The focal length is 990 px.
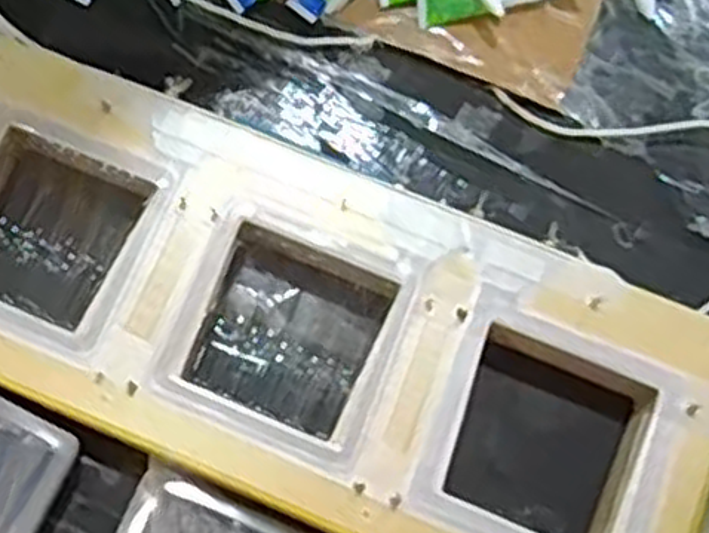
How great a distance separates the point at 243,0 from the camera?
0.57 m

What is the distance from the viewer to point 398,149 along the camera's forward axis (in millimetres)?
560

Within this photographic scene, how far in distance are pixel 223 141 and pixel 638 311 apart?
0.23m

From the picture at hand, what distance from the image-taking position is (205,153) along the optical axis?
509 mm

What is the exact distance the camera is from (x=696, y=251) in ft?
1.85

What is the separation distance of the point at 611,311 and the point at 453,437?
0.340 ft

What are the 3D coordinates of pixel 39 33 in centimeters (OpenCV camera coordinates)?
(-18.7, -13.8, 56.5)

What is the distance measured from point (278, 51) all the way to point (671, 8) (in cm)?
24.0

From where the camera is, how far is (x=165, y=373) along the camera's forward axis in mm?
482

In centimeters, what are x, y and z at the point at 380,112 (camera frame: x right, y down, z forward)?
(1.5, -8.9, 56.6)

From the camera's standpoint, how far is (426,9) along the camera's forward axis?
57.1 cm

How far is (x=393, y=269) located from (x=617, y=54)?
0.674 ft

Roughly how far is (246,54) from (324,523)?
265 mm

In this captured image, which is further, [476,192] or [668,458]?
[476,192]

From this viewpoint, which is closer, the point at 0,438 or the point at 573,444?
the point at 0,438

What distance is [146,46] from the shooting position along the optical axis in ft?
1.87

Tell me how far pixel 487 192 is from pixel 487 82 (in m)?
0.07

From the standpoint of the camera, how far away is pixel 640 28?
59.5 centimetres

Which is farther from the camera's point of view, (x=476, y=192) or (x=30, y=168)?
(x=476, y=192)

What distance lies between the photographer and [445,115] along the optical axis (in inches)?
22.42

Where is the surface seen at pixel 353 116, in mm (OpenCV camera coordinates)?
(-1, -87, 564)
